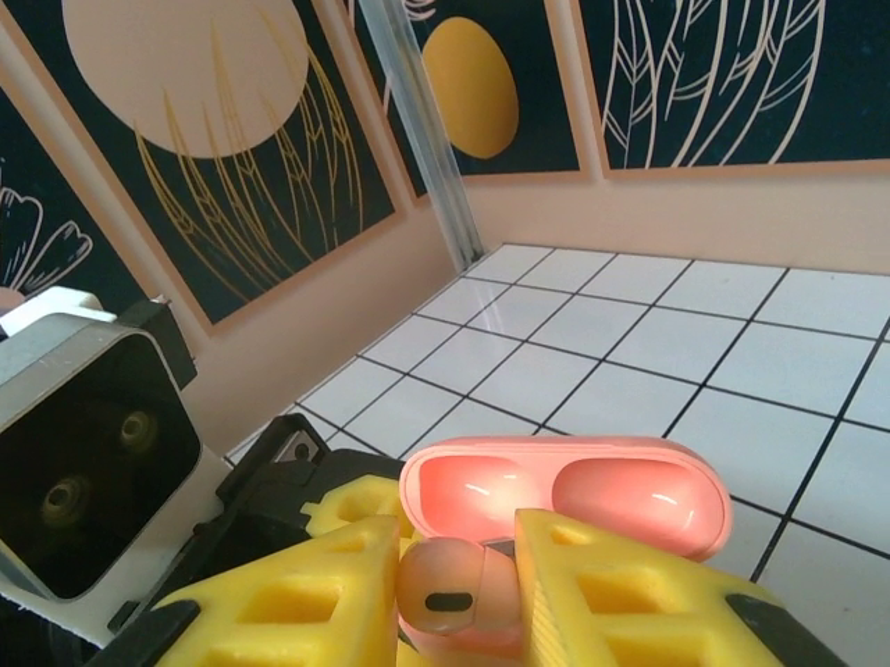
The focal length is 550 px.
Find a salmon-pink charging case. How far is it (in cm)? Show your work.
Position in the image: (644, 489)
Endpoints: (401, 476), (730, 504)
Size in the image = √((730 − 401)² + (504 − 476)²) = 330 px
Actual size ≈ 5.9 cm
Depth = focal length × actual size / size in the image = 550 × 5.9 / 330 = 9.8 cm
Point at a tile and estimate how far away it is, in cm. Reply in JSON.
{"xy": [804, 368], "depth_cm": 44.4}
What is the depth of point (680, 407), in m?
0.456
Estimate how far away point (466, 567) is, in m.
0.086
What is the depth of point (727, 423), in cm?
42.6
